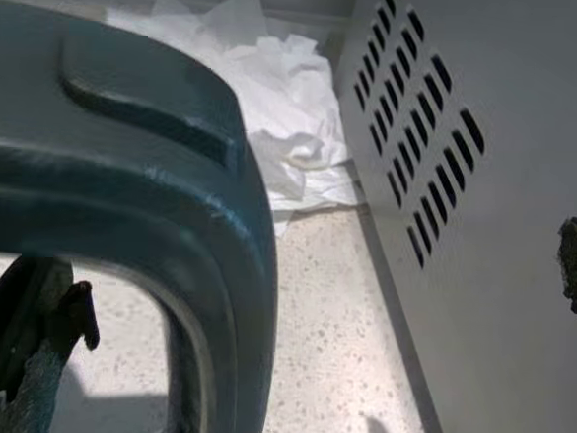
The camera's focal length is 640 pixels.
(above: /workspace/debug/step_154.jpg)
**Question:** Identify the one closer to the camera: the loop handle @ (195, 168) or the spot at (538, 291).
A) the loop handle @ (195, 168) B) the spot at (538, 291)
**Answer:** A) the loop handle @ (195, 168)

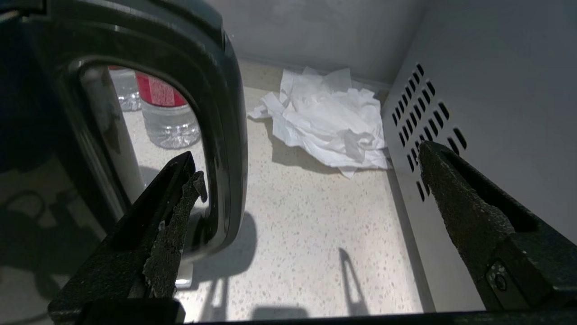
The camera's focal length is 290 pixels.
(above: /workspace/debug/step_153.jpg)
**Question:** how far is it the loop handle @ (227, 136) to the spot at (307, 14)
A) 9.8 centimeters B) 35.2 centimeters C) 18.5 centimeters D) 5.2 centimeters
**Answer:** B) 35.2 centimeters

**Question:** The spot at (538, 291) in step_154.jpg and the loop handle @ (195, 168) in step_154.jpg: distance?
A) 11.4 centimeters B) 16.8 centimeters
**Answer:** B) 16.8 centimeters

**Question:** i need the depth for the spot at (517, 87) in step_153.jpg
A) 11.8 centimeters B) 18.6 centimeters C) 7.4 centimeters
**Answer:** B) 18.6 centimeters

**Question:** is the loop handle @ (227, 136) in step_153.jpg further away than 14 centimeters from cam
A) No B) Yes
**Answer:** A) No

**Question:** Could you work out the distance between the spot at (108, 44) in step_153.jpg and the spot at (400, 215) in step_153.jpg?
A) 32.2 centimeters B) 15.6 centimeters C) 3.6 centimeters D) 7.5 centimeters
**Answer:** A) 32.2 centimeters

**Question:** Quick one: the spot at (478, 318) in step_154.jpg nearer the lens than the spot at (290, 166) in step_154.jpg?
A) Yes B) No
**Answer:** A) Yes

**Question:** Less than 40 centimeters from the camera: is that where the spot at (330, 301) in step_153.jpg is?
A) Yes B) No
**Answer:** A) Yes

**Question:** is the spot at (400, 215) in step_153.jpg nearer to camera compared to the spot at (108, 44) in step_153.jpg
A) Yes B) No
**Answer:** B) No

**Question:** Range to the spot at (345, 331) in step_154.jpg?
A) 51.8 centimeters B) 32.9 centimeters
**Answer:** B) 32.9 centimeters

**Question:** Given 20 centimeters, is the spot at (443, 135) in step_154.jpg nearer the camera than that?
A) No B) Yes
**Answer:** A) No

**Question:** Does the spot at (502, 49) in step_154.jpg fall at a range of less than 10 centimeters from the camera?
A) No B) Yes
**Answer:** A) No

